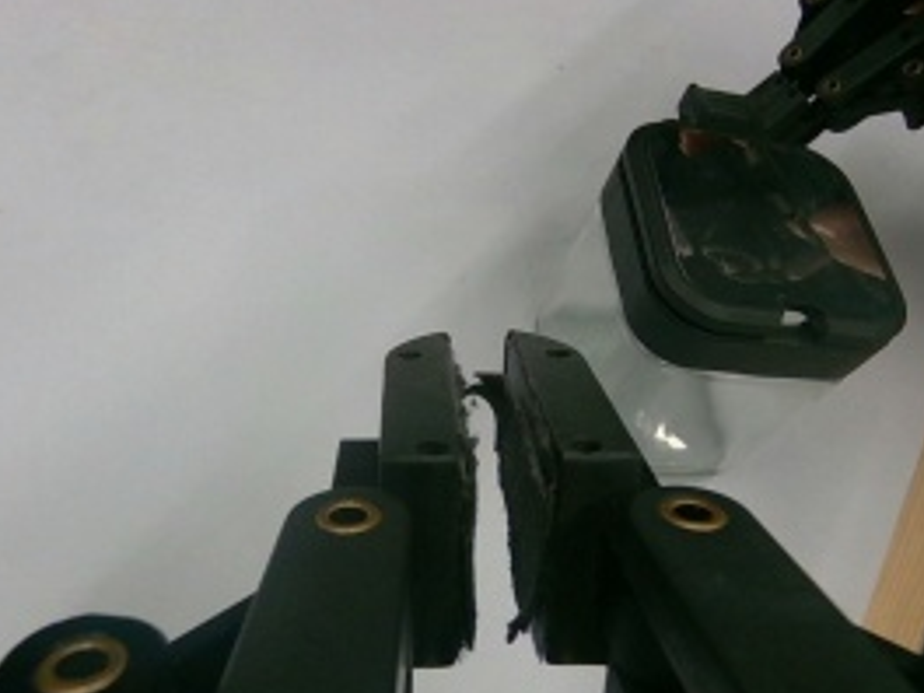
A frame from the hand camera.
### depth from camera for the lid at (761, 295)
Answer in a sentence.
From the viewpoint of this photo, the lid at (761, 295) is 19.3 centimeters away.

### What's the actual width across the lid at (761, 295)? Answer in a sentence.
For the lid at (761, 295), the width is 7.7 centimeters.

